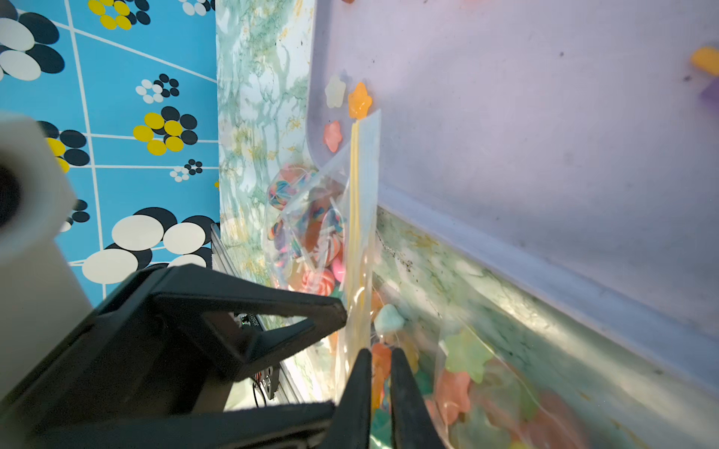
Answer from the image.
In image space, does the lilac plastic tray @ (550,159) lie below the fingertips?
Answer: Nope
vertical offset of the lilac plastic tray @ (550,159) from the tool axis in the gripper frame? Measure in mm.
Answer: Up: 64 mm
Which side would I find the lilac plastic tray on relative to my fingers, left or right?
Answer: Right
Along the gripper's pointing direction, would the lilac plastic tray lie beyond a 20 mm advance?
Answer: Yep
